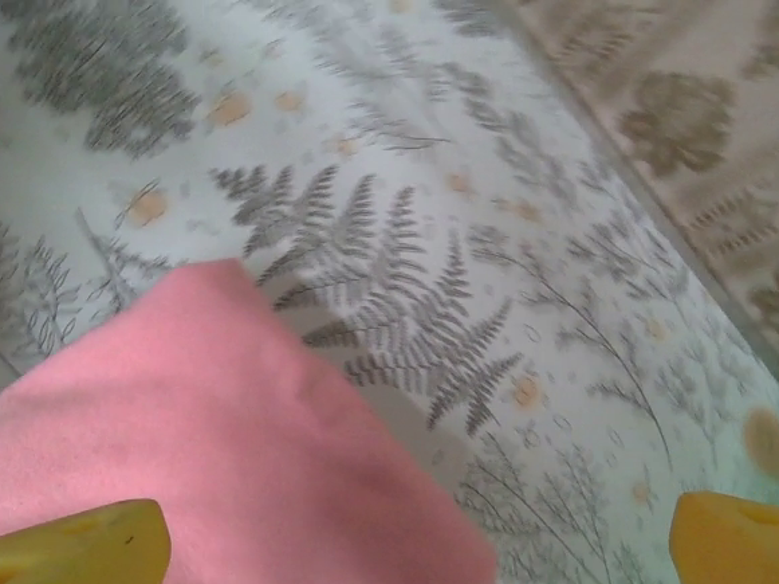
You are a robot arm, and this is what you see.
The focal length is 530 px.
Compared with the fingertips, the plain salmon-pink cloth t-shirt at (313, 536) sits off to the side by 3 centimeters to the left.
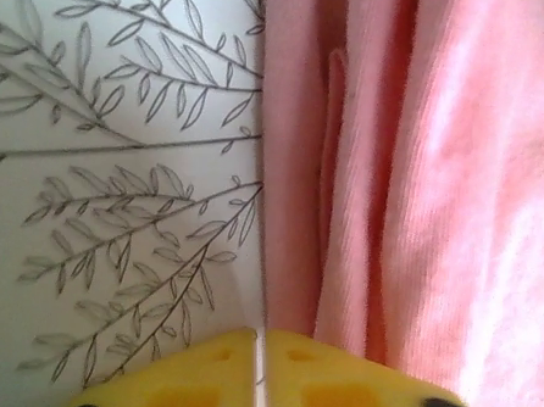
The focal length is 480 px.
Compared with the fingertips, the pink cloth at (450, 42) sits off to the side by 3 centimeters to the right.
